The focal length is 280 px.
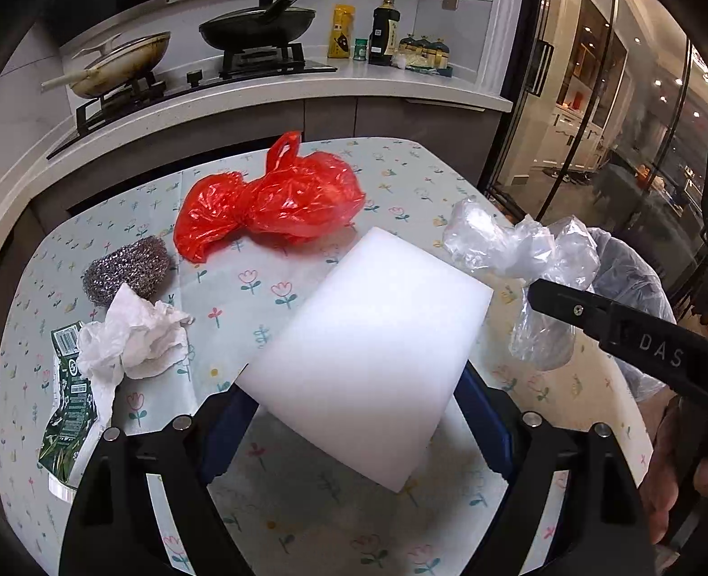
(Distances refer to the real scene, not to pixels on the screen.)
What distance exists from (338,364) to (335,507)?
0.290 ft

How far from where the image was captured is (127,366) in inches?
4.68

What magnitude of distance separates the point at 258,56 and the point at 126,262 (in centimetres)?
74.3

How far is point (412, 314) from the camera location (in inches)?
4.32

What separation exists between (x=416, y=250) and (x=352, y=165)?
0.230 meters

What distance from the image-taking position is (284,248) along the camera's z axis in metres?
0.222

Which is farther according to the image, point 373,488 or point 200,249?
point 200,249

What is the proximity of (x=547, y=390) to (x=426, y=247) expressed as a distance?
15.5 cm

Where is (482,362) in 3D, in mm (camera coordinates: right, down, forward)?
(87, 50, 169)

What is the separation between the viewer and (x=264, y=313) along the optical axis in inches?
7.18

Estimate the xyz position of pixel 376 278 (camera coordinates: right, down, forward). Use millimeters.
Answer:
(10, -4, 119)

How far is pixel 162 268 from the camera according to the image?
17.5 cm

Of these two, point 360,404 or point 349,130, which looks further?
point 349,130

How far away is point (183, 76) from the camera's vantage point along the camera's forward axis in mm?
557

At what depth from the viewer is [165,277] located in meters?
0.195

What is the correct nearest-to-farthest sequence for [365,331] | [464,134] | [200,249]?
[365,331] → [200,249] → [464,134]

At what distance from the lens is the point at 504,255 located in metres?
0.132
